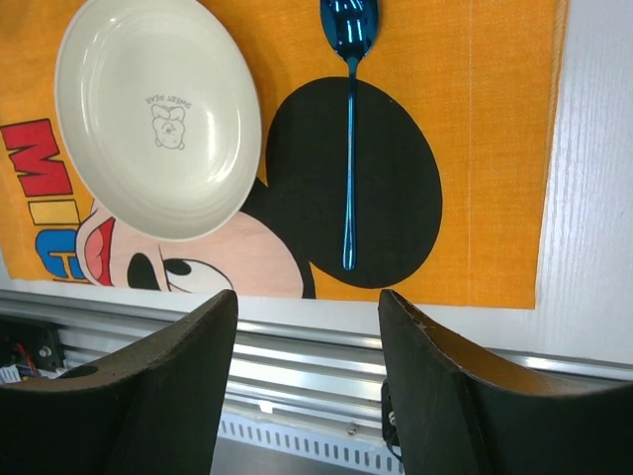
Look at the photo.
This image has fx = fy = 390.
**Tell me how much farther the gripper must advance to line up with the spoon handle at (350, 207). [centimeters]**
It's 13.4 cm.

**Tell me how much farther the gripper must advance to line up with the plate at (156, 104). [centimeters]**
It's 21.8 cm.

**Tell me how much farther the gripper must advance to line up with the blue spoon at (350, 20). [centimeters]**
It's 17.8 cm.

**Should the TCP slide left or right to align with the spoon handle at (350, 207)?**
Pretty sure it's right.

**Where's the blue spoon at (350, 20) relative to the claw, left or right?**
I'm going with right.

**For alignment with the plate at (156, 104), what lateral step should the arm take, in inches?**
Around 5.1 in to the left.

